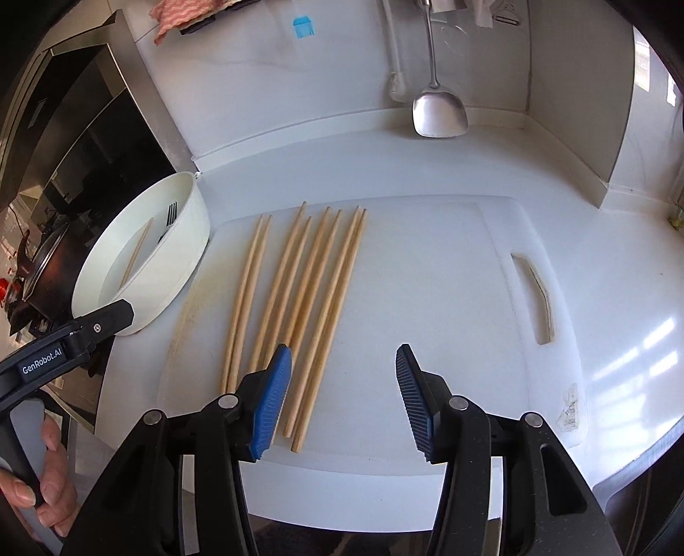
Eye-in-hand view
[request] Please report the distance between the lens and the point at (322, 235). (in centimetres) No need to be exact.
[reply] 27
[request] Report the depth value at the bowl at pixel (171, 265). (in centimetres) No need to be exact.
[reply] 26
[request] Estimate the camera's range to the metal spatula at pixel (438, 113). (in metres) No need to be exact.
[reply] 0.34
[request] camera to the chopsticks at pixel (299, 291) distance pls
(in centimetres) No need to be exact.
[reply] 23
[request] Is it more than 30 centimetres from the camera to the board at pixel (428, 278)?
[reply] no
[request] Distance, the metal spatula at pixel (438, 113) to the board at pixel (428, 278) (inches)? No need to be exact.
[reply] 12
